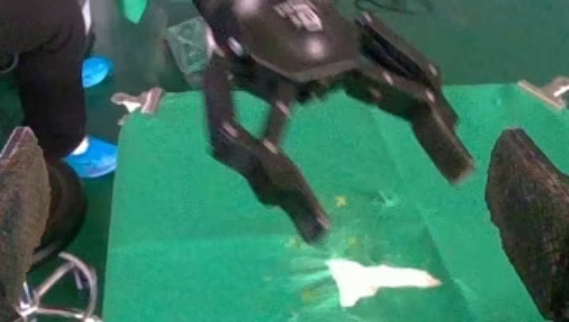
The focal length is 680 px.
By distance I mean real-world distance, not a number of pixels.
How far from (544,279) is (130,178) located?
699 mm

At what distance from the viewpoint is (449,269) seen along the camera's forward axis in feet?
2.31

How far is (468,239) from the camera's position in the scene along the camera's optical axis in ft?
2.42

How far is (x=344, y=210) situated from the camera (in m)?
0.77

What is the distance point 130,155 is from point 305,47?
1.716ft

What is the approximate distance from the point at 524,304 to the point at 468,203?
0.14 m

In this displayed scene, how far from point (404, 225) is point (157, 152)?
305 mm

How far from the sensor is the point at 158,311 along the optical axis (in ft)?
2.10

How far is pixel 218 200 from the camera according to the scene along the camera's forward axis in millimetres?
767

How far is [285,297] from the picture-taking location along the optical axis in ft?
2.18

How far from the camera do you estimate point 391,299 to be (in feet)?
2.19

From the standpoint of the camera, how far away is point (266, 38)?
0.34 m

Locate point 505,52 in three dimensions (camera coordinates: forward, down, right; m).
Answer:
(1.678, -0.264, 0.527)

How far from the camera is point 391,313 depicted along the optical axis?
0.66 metres

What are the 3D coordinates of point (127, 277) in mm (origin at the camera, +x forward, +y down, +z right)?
(672, 114, -156)

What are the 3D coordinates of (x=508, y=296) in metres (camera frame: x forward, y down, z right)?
(0.680, 0.126, 0.210)
